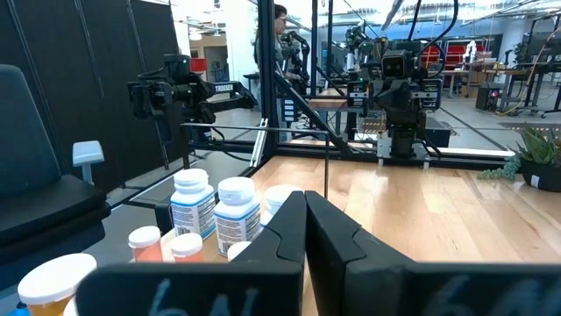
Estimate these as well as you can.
> I'd like the distance from the camera to the spot at (465, 253). Answer in inches.
15.3 inches
> Can you tell if the spot at (254, 203) is more than 5.5 inches away from the camera? Reply YES or NO.
YES
> The spot at (280, 82) and the spot at (542, 57): which one is nearer to the camera?
the spot at (280, 82)
